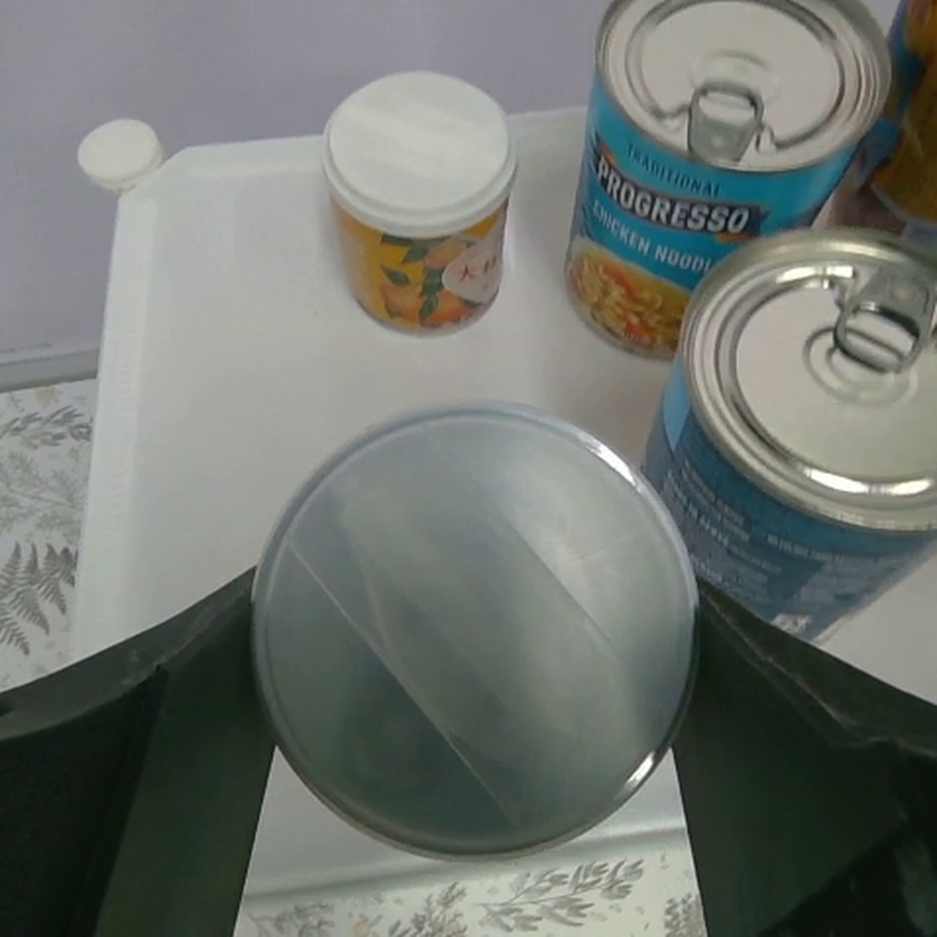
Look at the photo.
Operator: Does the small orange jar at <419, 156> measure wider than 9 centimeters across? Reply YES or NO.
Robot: NO.
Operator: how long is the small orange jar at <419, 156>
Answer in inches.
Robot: Around 3.6 inches.
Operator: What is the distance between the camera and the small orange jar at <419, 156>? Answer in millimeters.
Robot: Around 252 millimeters.
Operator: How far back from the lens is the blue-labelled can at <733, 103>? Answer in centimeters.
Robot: Around 22.1 centimeters.
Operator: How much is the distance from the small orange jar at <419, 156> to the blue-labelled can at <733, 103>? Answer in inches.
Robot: Around 3.9 inches.
